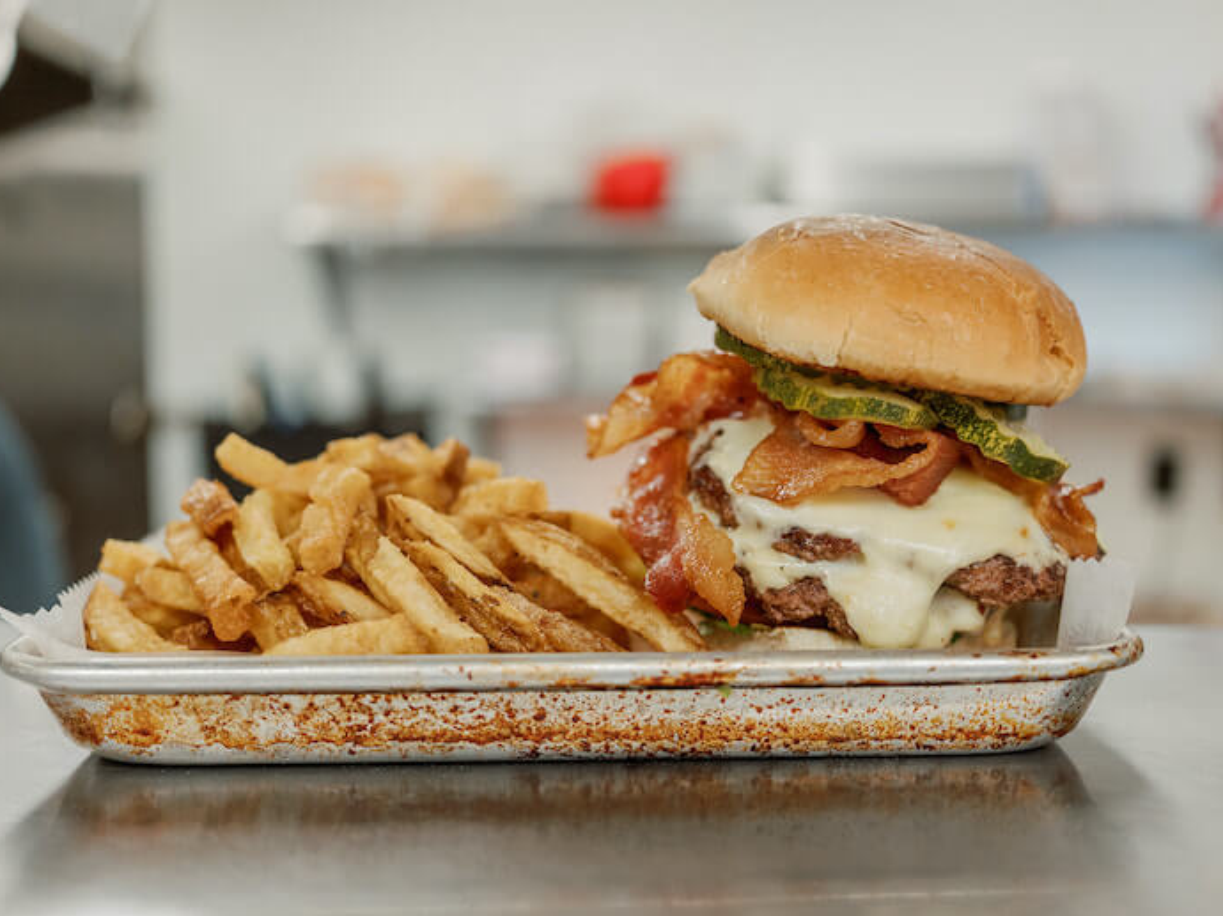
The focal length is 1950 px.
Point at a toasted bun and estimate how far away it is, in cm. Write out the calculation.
Pixel: (899, 307)
Endpoints: (704, 271), (1083, 346)
Size in the image = sqrt((1083 - 704)**2 + (346 - 271)**2) = 386 px
Actual size ~ 11.3 cm
Depth = focal length * actual size / size in the image = 1950 * 11.3 / 386 = 57.1 cm
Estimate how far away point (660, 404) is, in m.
0.634
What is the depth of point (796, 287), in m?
0.570
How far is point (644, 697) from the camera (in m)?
0.510
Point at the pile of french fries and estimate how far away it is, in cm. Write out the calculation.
Pixel: (376, 562)
Endpoints: (100, 562), (642, 567)
Size in the image = sqrt((642 - 100)**2 + (567 - 562)**2) = 542 px
Actual size ~ 15.5 cm
Depth = focal length * actual size / size in the image = 1950 * 15.5 / 542 = 55.8 cm
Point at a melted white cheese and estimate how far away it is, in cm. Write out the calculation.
Pixel: (885, 543)
Endpoints: (697, 500), (1066, 560)
Size in the image = sqrt((1066 - 697)**2 + (560 - 500)**2) = 374 px
Actual size ~ 11.0 cm
Depth = focal length * actual size / size in the image = 1950 * 11.0 / 374 = 57.4 cm
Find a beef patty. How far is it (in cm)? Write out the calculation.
Pixel: (825, 546)
Endpoints: (690, 489), (1062, 596)
Size in the image = sqrt((1062 - 690)**2 + (596 - 489)**2) = 387 px
Actual size ~ 11.4 cm
Depth = focal length * actual size / size in the image = 1950 * 11.4 / 387 = 57.4 cm
